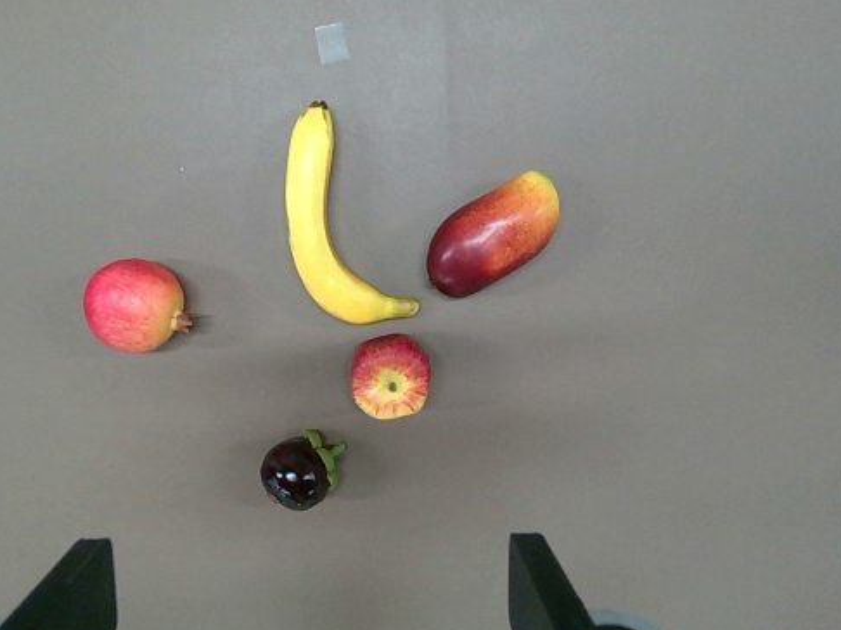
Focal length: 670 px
width (the apple) (centimeters): 6.1
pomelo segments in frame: No
